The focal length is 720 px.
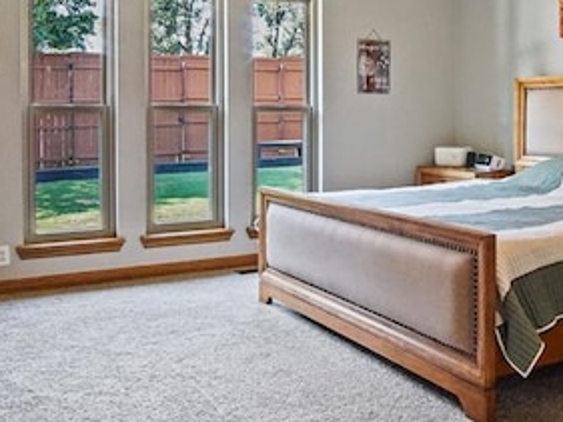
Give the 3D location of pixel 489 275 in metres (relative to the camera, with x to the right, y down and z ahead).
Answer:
(0.76, 0.23, 2.60)

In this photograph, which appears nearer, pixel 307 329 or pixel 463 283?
pixel 463 283

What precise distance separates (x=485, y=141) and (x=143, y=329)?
327cm

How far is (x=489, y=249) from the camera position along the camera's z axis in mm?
2597

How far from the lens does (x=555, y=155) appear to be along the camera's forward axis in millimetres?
4858

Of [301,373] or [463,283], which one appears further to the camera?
[301,373]

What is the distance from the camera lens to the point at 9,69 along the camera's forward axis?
4.60 metres

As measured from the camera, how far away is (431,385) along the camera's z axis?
3035 mm

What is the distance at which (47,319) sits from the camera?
4.17 metres

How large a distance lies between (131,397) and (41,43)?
2.72m

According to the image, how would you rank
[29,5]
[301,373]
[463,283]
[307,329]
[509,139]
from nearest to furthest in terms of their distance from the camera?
[463,283] < [301,373] < [307,329] < [29,5] < [509,139]

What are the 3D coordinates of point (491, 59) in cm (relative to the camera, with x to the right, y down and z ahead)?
(171, -124, 567)

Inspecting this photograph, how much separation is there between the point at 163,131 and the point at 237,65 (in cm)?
72

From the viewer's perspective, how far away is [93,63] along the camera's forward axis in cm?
492

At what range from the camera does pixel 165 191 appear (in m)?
5.25

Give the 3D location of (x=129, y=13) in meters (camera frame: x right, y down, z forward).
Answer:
(-1.02, -1.34, 4.87)

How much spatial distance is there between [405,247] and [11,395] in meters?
1.70

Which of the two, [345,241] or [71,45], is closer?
[345,241]

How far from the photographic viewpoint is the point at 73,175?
499 cm

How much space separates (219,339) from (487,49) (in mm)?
3416

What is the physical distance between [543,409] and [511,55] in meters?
3.41

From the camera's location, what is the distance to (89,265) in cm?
497

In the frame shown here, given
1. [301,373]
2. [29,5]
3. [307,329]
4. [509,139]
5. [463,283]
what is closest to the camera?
[463,283]
